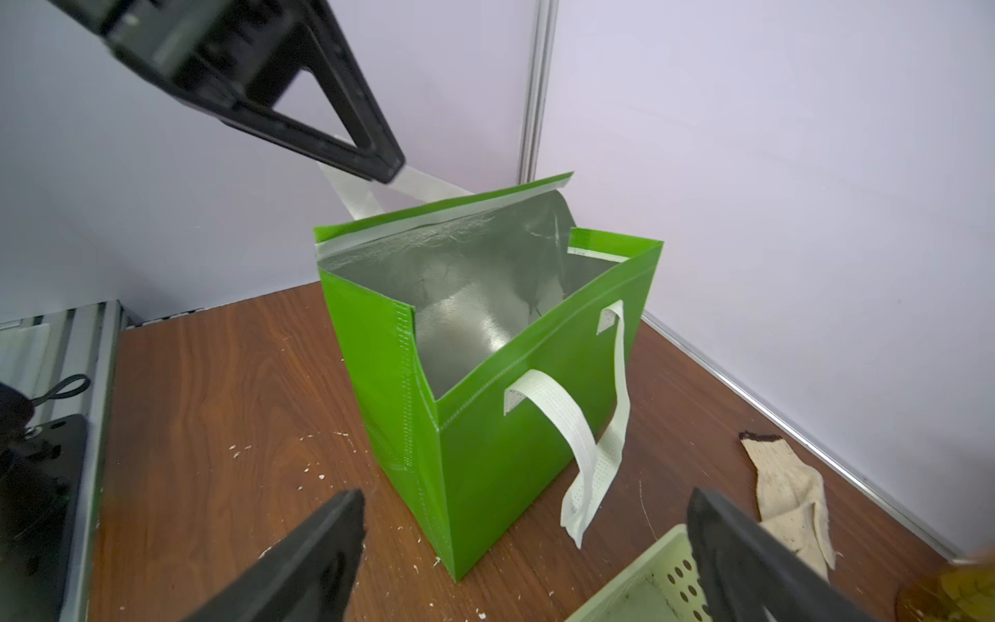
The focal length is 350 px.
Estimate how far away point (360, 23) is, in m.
0.527
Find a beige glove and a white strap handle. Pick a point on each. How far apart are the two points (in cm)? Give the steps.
Beige glove: pixel (789, 482), depth: about 41.5 cm
White strap handle: pixel (588, 454), depth: about 22.0 cm
Offset in the image plane: about 30.3 cm
Depth offset = 41.5 - 22.0 = 19.5 cm
Straight-line distance = sqrt(offset in the image plane^2 + depth offset^2) = sqrt(30.3^2 + 19.5^2) = 36.0 cm
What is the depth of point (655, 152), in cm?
56.3
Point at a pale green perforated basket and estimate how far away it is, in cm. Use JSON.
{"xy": [654, 590], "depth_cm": 33.0}
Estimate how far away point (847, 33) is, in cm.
36.3
